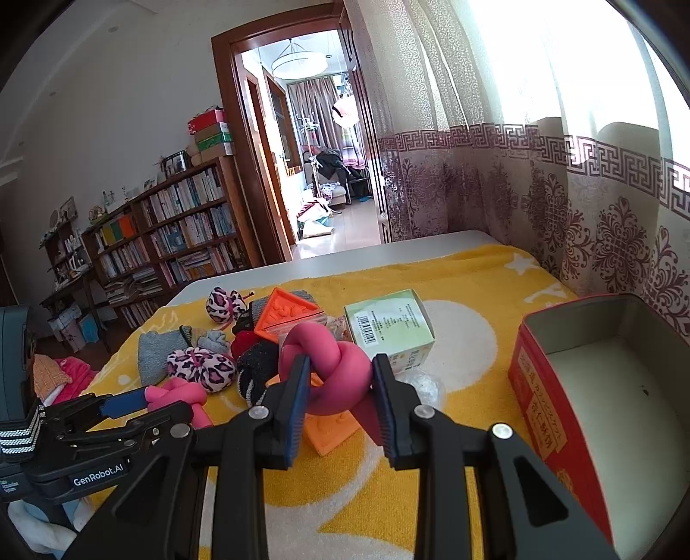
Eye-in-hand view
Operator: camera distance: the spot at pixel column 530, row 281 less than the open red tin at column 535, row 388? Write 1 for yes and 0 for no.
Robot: 0
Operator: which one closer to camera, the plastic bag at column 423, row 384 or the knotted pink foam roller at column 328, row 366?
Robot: knotted pink foam roller
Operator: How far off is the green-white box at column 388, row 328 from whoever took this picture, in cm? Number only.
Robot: 16.8
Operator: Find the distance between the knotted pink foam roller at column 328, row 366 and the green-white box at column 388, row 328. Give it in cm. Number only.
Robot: 6.8
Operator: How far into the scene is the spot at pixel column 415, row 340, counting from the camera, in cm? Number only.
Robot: 16.1
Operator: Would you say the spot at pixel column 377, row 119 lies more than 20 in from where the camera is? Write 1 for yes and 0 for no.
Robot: 1
